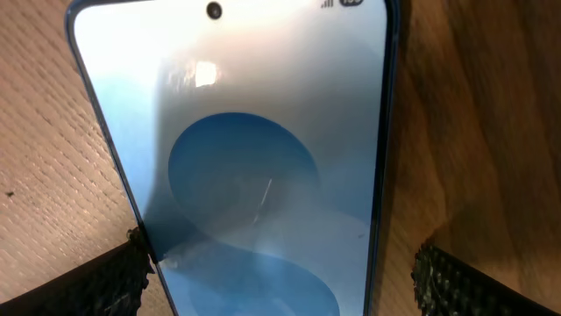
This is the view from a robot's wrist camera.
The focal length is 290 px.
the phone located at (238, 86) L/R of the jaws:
Left.
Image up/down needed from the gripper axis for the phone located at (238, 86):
Up.
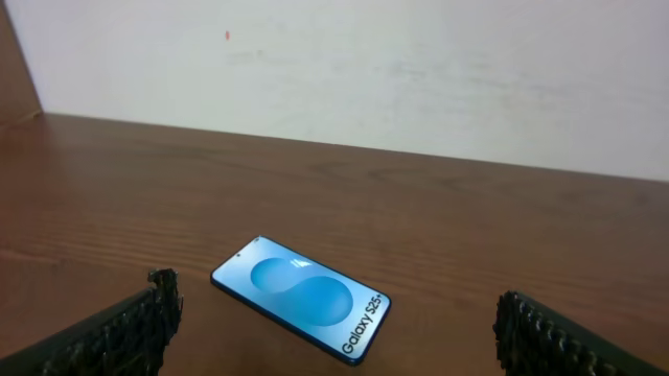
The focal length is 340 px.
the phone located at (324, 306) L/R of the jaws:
Left.
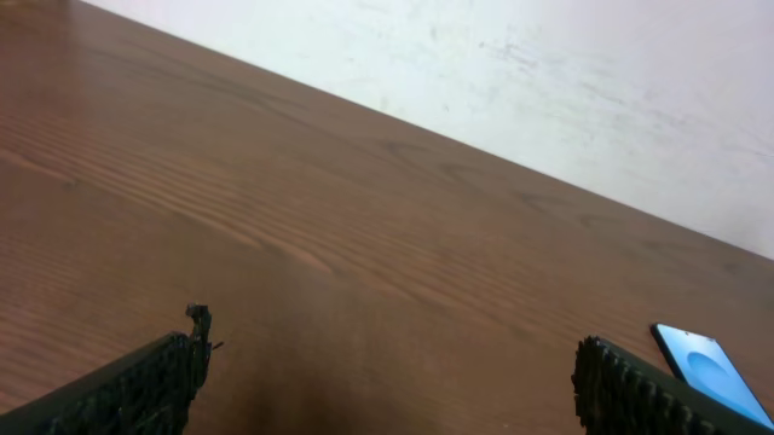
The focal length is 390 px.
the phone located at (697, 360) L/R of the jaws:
Right.
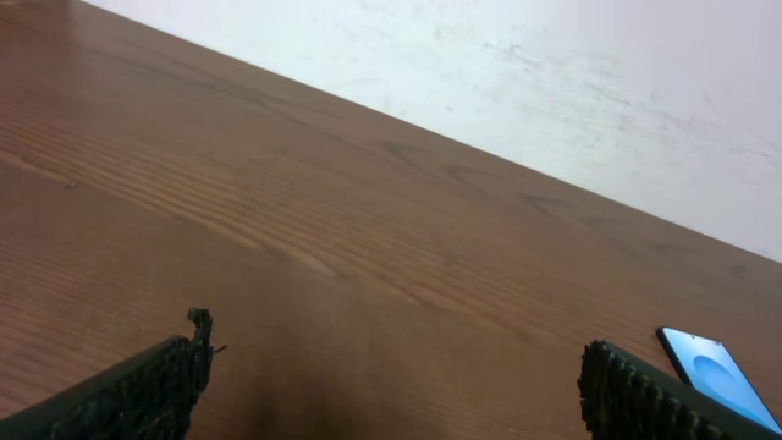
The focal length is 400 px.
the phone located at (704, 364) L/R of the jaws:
Right.
